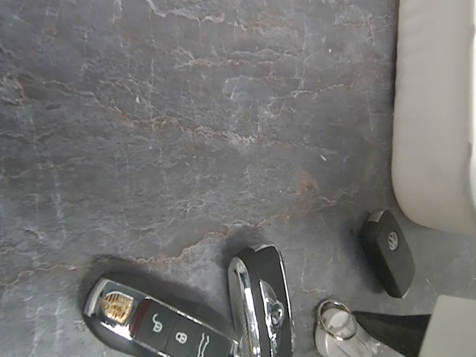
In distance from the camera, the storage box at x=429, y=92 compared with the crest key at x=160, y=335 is farther.
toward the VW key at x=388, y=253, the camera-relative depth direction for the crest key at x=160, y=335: farther
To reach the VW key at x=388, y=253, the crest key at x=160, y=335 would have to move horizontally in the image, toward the right.
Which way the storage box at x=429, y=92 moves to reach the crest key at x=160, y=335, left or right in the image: left.
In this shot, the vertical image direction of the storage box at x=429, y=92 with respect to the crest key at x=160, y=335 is up.
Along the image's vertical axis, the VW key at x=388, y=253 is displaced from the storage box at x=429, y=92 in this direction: down.
